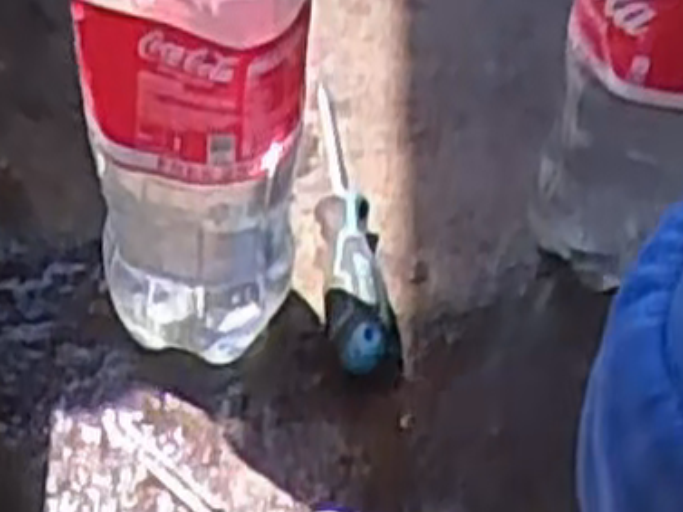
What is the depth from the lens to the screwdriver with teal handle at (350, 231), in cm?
78.7
